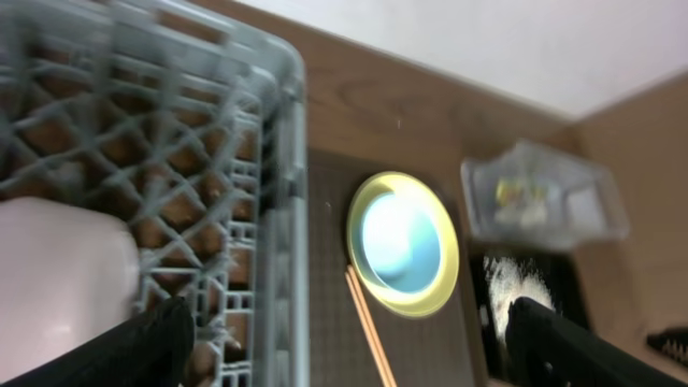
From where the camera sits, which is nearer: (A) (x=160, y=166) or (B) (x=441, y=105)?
(A) (x=160, y=166)

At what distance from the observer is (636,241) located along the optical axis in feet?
2.707

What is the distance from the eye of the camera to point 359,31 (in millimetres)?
542

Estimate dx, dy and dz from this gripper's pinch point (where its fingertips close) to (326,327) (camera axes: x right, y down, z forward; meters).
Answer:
(-0.021, 0.110, 0.282)

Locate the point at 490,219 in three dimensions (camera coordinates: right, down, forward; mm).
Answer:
(243, 43, 589)

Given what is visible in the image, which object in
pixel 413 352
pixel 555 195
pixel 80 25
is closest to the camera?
pixel 80 25

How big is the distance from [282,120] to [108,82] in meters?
0.164

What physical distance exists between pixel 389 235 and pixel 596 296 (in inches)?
21.83

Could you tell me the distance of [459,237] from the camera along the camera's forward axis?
0.529m

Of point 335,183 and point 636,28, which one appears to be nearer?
point 335,183

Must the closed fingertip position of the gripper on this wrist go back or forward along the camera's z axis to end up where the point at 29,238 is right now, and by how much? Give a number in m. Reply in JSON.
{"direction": "forward", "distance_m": 0.078}

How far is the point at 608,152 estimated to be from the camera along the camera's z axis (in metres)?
0.884

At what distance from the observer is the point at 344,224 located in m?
0.433

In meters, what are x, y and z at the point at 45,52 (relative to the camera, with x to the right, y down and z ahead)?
(-0.265, -0.125, 0.304)

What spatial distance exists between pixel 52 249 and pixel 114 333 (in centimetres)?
14.5

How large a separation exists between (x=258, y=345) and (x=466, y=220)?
382mm

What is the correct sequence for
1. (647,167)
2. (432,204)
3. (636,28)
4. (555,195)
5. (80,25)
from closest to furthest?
(80,25)
(432,204)
(636,28)
(555,195)
(647,167)

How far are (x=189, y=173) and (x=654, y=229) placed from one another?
98.4 centimetres

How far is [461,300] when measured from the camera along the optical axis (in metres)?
0.499

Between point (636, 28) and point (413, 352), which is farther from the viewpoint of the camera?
point (636, 28)

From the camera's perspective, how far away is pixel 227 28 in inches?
12.52

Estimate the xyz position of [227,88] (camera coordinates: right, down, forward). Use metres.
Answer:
(-0.132, -0.117, 0.385)

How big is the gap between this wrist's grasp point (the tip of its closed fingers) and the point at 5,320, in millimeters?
166

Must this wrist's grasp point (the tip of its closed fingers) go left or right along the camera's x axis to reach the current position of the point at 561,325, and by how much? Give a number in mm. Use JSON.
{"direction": "right", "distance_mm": 48}

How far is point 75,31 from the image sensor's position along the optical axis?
30.2cm

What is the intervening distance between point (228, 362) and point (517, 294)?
46.9 cm

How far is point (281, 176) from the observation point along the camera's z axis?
33.3cm
